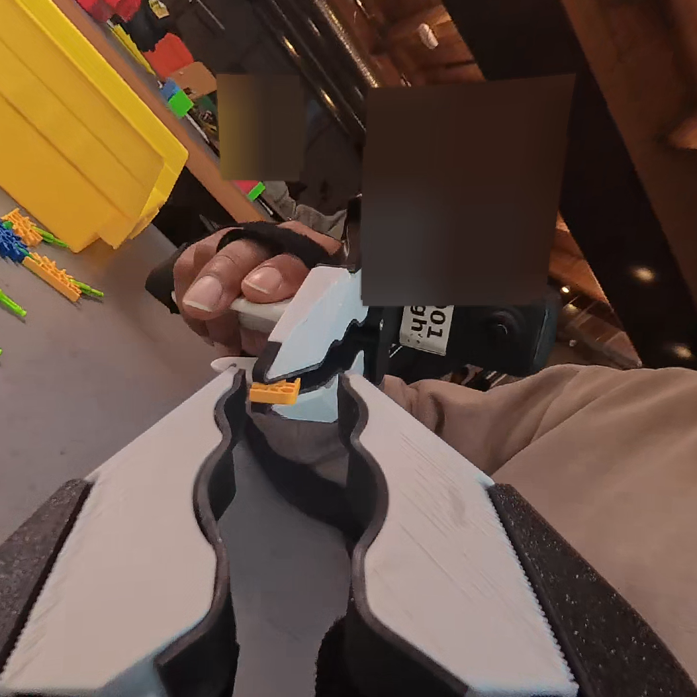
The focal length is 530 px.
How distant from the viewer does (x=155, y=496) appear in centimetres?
8.6

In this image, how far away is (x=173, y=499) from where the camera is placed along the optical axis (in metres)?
0.09

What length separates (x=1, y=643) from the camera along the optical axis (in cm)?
5.8

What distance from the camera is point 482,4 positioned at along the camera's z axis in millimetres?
4188

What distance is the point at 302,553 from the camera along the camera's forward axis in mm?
351

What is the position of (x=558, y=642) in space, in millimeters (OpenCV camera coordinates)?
(27, 38, 66)

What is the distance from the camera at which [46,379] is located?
25.7 cm

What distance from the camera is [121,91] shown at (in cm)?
55.4

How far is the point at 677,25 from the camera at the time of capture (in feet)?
13.35

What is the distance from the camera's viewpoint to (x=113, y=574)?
0.07 meters

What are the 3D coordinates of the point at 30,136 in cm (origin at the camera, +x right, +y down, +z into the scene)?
(-22.2, -14.1, 37.6)
